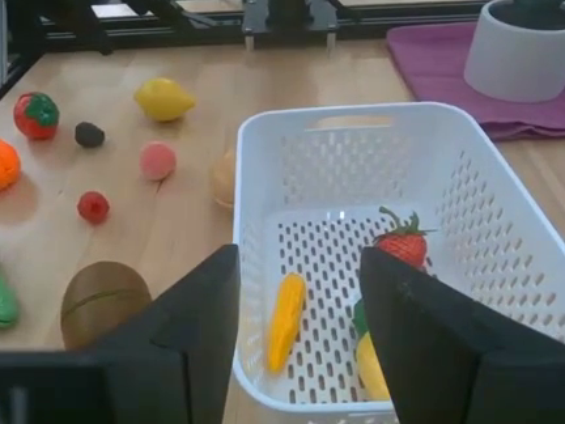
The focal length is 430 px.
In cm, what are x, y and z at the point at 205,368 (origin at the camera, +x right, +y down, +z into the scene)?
(-1.3, 2.7, 7.2)

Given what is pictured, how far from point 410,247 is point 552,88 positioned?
0.943 ft

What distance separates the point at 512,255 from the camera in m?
0.241

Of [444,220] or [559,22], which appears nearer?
[444,220]

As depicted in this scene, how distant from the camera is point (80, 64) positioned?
557 mm

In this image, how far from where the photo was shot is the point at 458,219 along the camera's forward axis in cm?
29.4

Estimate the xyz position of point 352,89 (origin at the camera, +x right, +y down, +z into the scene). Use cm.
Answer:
(8.0, -14.0, 48.8)

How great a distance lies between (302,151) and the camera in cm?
30.7

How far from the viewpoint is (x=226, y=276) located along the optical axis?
8.6 centimetres

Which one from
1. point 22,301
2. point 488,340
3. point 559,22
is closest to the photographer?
point 488,340

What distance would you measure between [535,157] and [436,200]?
140 millimetres

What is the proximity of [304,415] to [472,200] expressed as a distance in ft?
0.606

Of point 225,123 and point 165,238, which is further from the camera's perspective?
point 225,123

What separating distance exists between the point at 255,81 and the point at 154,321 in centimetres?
47.3

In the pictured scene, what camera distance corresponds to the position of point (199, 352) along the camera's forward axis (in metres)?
0.068

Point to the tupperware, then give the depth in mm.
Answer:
(526, 251), 230 mm

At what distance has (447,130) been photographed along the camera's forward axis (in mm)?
293

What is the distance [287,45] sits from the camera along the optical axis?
22.68 inches
